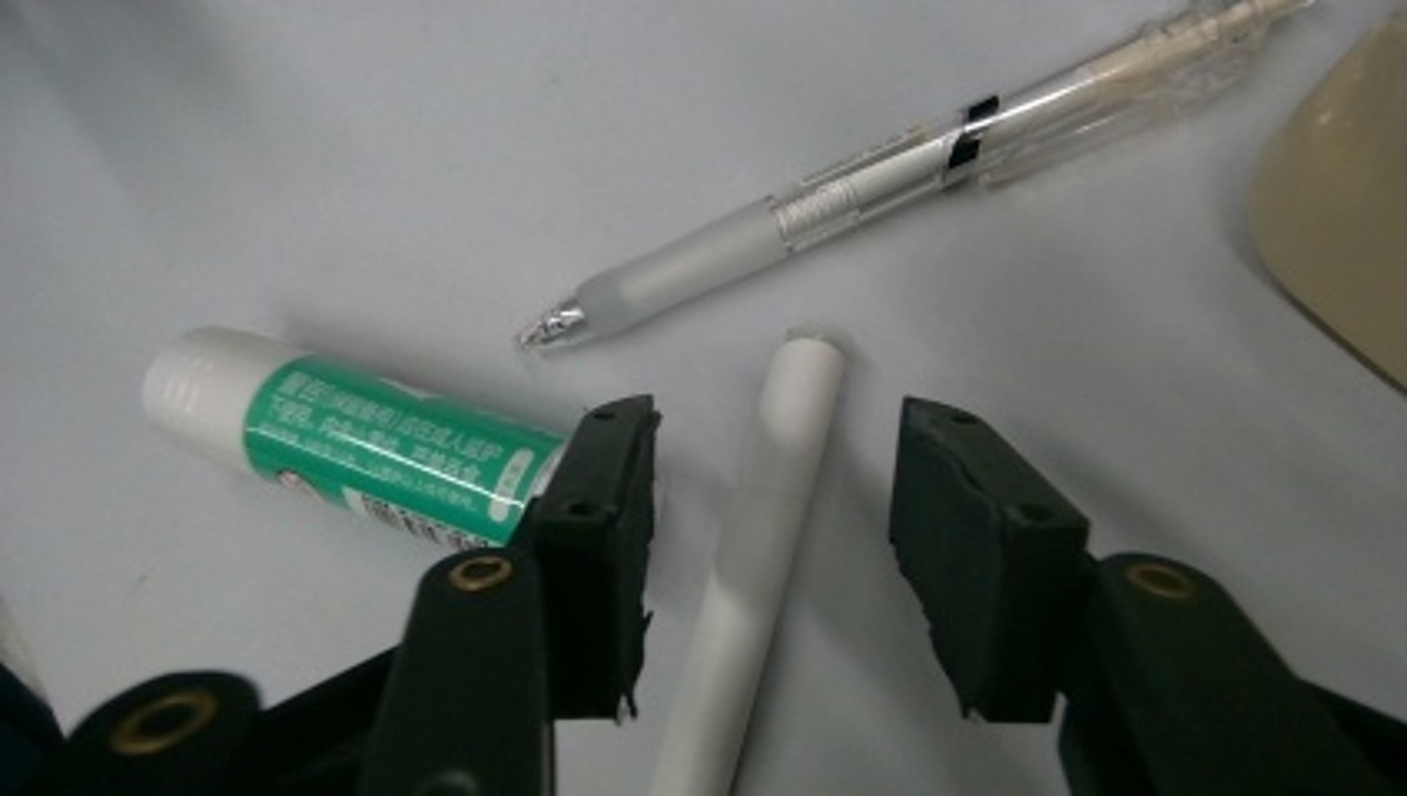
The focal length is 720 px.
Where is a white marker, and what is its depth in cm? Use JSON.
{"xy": [754, 548], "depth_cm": 12.3}
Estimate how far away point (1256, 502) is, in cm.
10.9
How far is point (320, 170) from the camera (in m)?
0.164
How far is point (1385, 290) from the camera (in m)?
0.094
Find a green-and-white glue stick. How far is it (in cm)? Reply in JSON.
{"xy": [356, 439], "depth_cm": 11.9}
